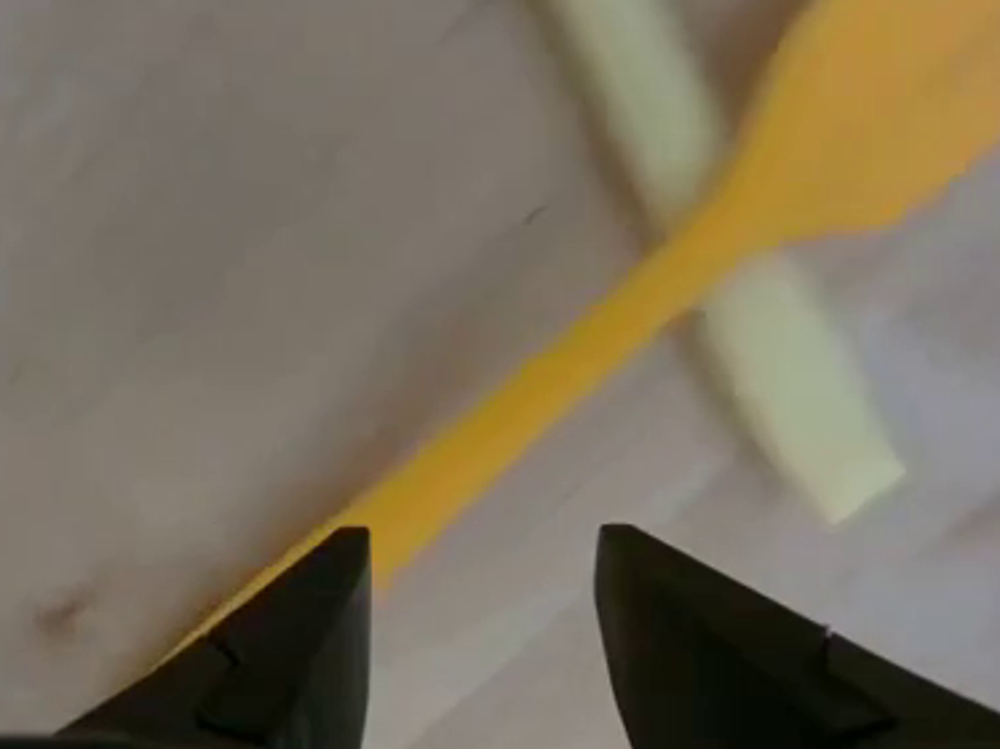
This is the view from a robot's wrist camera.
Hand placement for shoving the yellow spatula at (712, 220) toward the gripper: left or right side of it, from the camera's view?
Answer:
Right
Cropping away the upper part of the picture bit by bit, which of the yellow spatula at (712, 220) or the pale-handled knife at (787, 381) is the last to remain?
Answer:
The pale-handled knife
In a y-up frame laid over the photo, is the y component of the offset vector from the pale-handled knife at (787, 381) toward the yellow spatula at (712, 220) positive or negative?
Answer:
Positive
